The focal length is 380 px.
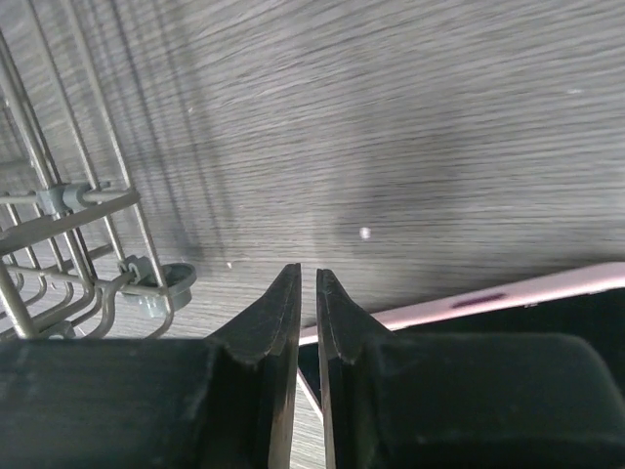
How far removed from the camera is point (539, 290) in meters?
0.123

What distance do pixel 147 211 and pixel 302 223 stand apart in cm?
10.0

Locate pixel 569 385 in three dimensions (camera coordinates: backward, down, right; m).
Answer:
(-0.032, 0.013, 0.021)

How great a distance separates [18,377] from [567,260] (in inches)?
5.53

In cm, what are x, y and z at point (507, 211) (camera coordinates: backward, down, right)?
(-12.6, -0.7, 6.4)

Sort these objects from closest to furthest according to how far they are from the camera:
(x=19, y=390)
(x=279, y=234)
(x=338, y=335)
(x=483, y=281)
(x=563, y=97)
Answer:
(x=19, y=390) → (x=338, y=335) → (x=563, y=97) → (x=483, y=281) → (x=279, y=234)

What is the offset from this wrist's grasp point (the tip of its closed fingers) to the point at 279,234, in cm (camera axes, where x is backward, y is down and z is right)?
(-2.6, -1.8, -1.3)

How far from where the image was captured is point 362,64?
0.130 metres

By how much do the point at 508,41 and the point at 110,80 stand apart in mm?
178

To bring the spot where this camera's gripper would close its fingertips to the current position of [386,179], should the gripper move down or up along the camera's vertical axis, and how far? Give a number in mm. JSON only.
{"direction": "up", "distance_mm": 38}

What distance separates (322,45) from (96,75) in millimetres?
123

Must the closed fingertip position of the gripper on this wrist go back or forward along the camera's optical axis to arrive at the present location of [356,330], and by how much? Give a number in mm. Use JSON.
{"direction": "back", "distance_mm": 64}

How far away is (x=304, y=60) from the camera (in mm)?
139

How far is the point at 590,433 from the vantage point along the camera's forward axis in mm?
29

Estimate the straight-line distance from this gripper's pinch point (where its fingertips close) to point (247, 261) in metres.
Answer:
0.052

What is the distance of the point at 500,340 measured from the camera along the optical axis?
0.035 meters

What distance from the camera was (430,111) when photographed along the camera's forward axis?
0.412 feet

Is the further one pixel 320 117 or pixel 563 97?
pixel 320 117

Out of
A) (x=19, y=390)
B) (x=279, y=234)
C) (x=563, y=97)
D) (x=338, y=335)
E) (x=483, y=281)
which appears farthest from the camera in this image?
(x=279, y=234)

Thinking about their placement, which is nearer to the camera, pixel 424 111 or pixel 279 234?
pixel 424 111

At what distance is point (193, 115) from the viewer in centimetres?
17.3

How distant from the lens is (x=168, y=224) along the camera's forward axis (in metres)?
0.209

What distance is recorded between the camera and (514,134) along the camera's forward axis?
4.59 inches

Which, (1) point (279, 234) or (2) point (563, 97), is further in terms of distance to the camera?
(1) point (279, 234)

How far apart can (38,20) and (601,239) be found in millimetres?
269

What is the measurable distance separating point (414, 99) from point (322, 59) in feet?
0.119

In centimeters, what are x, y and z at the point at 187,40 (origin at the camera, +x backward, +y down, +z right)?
(-15.9, -8.1, -5.3)
